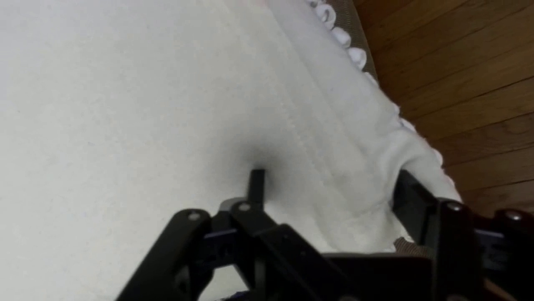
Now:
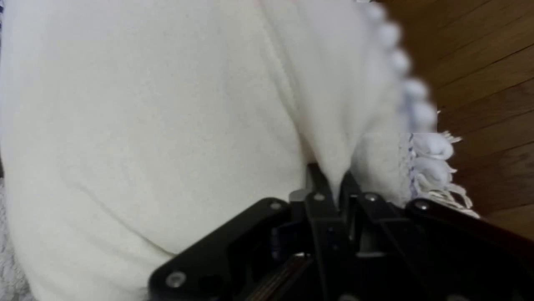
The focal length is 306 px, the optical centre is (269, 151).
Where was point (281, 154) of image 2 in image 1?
hidden
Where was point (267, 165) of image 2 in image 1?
hidden
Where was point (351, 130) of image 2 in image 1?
hidden
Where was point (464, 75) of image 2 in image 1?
[448, 105]
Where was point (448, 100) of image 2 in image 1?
[430, 130]
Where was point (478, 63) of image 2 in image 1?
[463, 95]
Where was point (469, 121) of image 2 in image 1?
[450, 153]
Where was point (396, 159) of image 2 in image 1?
hidden
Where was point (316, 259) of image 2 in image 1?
on the gripper
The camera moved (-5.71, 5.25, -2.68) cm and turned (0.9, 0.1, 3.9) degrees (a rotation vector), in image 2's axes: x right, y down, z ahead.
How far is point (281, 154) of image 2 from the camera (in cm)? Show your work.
In image 1: hidden, so can't triangulate
Depth by eye ≈ 18.3 cm
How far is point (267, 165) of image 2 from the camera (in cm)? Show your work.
In image 1: hidden, so can't triangulate
Depth by eye ≈ 18.6 cm
